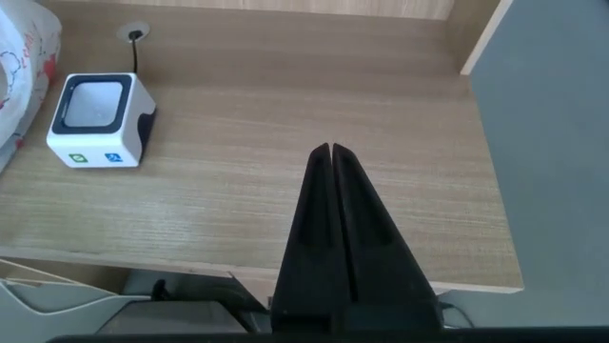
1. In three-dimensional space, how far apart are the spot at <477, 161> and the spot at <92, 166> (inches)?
Somewhere around 20.7 in.
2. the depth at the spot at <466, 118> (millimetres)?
I'd say 482 mm.
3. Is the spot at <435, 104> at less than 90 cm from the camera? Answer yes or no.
Yes.
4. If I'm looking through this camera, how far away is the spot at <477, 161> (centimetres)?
I'd say 44.3 cm.
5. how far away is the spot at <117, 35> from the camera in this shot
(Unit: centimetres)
The camera is 54.5 cm from the spot at <117, 35>.
